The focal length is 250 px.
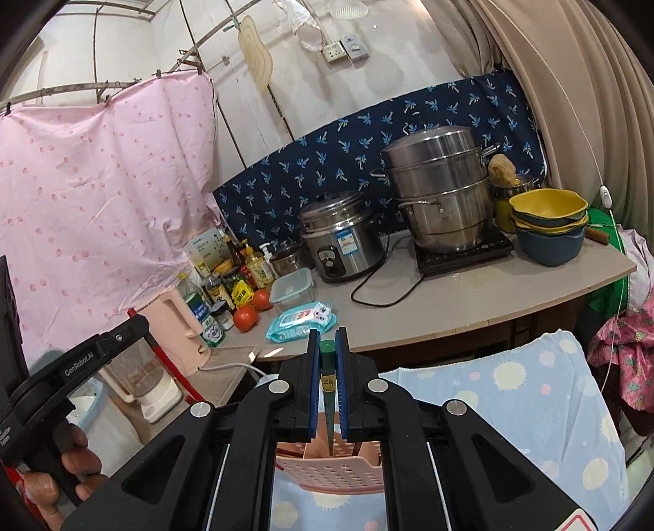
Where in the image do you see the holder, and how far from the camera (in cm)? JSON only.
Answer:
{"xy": [331, 466], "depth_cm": 21.2}

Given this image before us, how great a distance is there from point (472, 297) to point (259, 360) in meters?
0.551

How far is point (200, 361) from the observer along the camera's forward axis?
635mm

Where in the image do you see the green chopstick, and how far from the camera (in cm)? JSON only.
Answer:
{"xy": [328, 392], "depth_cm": 11.5}

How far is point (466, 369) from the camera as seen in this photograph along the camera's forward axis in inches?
15.04

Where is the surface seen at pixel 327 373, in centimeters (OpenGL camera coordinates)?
(-0.1, -4.4, -10.8)

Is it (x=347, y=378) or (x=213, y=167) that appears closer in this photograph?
(x=347, y=378)

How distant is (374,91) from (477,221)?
2.322 feet

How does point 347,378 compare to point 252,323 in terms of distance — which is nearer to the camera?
point 347,378

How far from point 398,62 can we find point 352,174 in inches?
22.15

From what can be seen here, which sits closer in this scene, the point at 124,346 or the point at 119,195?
the point at 124,346

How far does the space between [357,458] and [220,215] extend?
1223 millimetres

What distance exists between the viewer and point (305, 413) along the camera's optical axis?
0.068m

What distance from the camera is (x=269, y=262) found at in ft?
3.455

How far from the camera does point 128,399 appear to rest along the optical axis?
49.3cm

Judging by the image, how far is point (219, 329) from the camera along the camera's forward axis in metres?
0.804

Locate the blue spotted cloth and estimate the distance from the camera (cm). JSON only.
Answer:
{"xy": [511, 400], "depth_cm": 28.1}

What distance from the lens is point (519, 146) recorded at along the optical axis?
2.018ft

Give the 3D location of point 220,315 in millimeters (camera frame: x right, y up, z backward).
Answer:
(-386, -144, -840)

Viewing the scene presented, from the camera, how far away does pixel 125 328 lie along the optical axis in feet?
0.478
